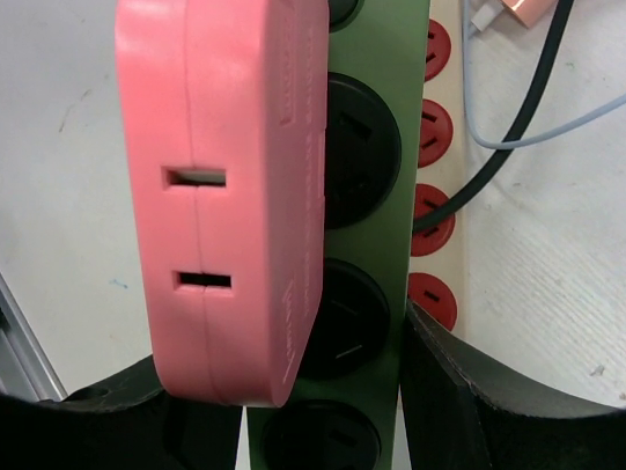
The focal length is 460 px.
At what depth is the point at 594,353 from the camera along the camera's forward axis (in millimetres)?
213

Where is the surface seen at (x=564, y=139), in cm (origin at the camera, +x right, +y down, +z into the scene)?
(13.2, -5.0, 23.6)

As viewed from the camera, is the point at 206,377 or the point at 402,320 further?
the point at 402,320

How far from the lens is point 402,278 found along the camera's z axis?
5.01 inches

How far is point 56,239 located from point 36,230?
23 mm

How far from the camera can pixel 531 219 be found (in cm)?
23.5

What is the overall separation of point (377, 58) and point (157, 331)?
0.080 metres

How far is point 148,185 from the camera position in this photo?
2.83 inches

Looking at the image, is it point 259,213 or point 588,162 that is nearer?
point 259,213

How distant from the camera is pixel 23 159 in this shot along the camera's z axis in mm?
378

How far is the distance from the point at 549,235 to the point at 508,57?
0.103 metres

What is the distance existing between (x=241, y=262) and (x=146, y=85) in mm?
30

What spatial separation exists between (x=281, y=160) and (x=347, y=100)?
1.67 inches

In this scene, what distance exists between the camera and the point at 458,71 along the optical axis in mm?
232

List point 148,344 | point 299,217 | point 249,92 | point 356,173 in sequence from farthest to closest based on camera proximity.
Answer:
point 148,344
point 356,173
point 299,217
point 249,92

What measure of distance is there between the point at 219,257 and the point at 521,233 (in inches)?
8.01

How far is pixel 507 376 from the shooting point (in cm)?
8.7

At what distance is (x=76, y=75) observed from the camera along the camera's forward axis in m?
0.372

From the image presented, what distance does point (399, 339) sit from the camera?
0.131 metres

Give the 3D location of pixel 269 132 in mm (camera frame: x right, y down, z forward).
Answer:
(-7, -15, 70)

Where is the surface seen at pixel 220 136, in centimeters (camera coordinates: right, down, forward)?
(-1.4, -1.5, 6.8)

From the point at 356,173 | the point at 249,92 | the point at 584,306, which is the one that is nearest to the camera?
the point at 249,92

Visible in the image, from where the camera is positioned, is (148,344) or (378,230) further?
(148,344)
